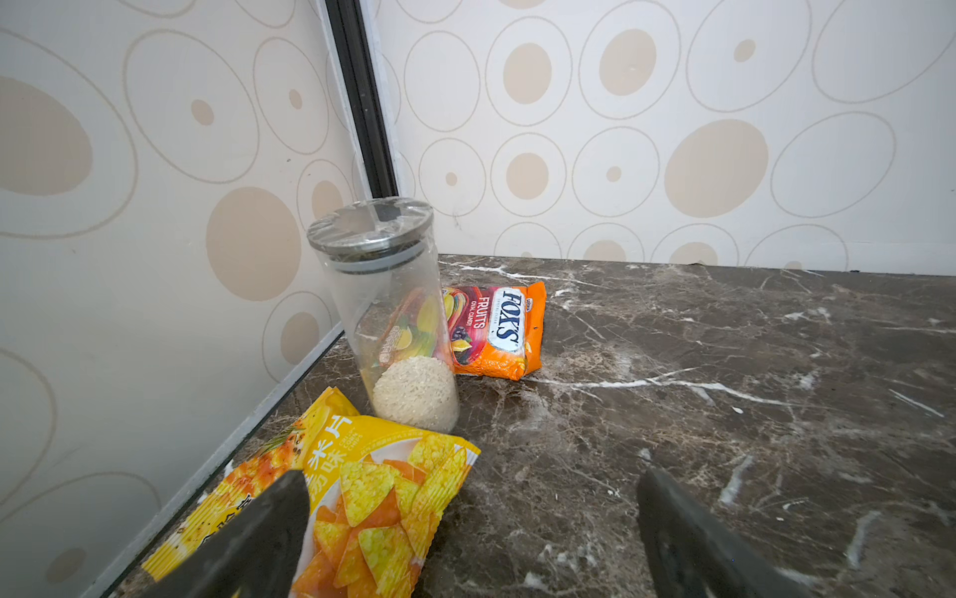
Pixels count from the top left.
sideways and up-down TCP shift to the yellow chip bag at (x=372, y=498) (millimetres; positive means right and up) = -54, -81
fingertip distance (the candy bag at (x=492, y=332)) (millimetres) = 203
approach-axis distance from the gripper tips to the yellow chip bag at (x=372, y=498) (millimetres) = 52
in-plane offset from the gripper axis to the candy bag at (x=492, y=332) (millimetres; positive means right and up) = 16, -71
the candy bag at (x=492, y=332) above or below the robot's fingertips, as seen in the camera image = above
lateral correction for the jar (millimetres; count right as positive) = -46
